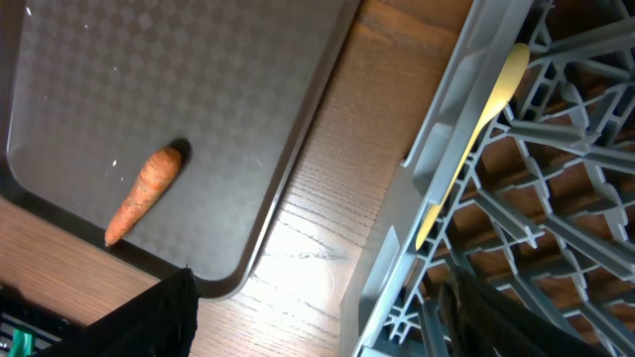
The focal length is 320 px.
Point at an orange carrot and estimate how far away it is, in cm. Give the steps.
Location: (162, 167)
Opposite edges: (131, 189), (151, 206)
Size in the image = sqrt((151 - 131)^2 + (206 - 189)^2) = 26 px
Actual size ≈ 2.3 cm
Depth = focal length * actual size / size in the image = 320 * 2.3 / 26 = 28.3 cm
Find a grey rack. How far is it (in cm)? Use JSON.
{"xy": [409, 312], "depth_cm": 27.0}
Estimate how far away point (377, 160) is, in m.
0.26
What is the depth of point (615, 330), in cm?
21.4
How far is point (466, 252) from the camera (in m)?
0.25
